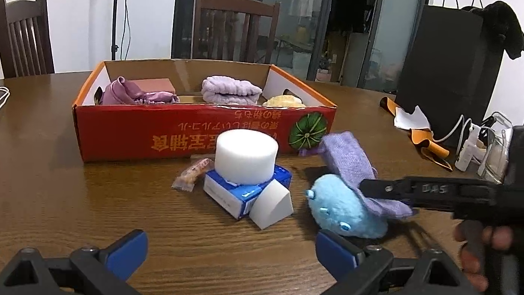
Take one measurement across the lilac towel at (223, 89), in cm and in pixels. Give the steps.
Actual size: about 10.4 cm
Endpoints: (201, 88), (261, 93)
Apparent size = sqrt((261 - 201)^2 + (93 - 88)^2) = 60 px
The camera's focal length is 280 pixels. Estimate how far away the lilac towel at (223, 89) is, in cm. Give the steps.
Distance = focal length * actual size / apparent size = 280 * 10.4 / 60 = 48.5 cm
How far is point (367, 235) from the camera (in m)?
0.234
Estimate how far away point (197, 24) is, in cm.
115.2
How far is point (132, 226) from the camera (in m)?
0.228
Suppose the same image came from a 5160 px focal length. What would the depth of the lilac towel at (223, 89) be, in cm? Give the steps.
Distance = focal length * actual size / apparent size = 5160 * 10.4 / 60 = 894.4 cm
